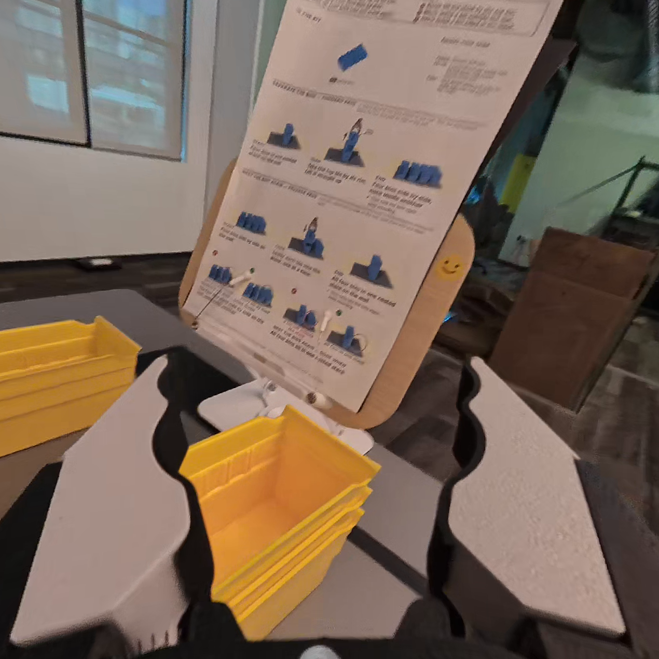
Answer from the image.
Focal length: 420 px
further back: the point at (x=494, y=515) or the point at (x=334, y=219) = The point at (x=334, y=219).
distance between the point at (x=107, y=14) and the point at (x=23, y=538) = 358 cm.
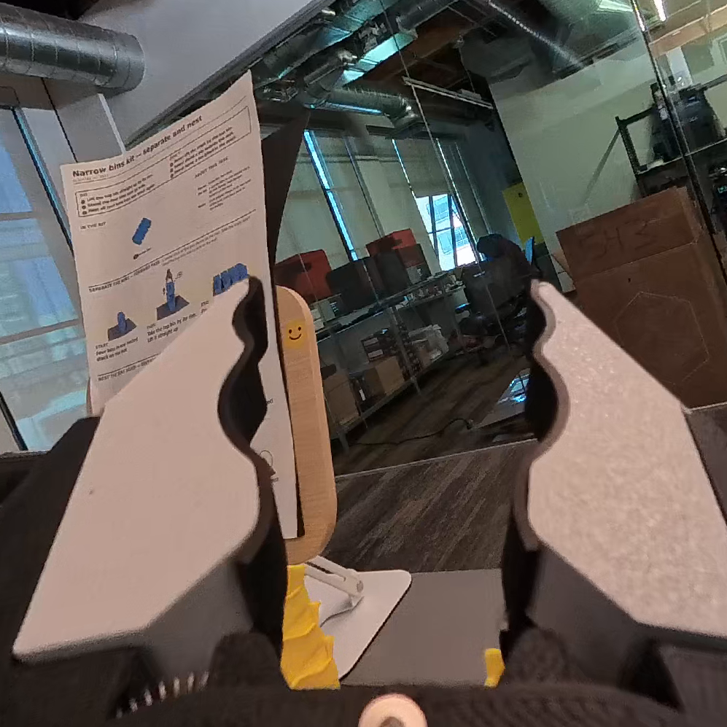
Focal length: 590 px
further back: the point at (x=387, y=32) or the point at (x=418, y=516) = The point at (x=387, y=32).
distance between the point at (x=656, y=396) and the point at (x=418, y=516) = 266 cm.
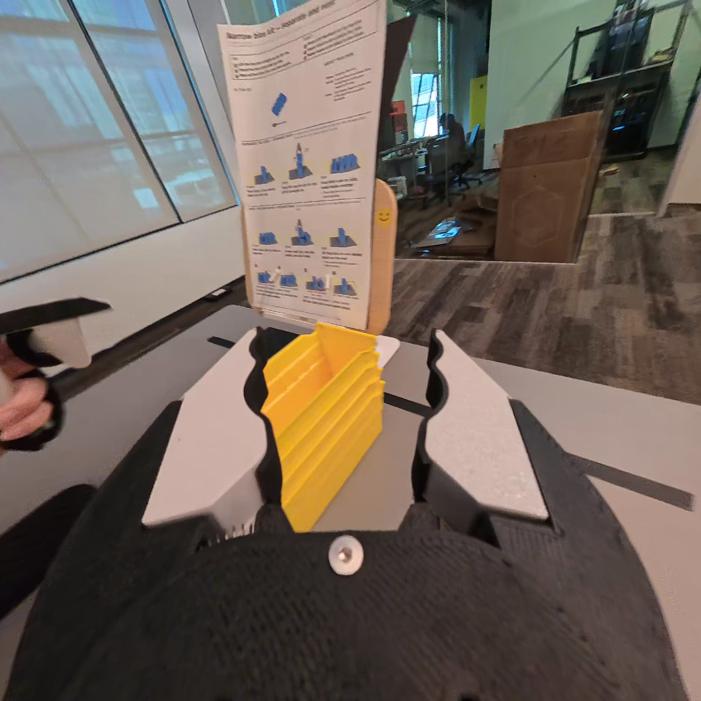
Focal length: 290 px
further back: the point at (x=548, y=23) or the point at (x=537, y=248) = The point at (x=548, y=23).
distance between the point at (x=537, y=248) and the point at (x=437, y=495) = 283 cm.
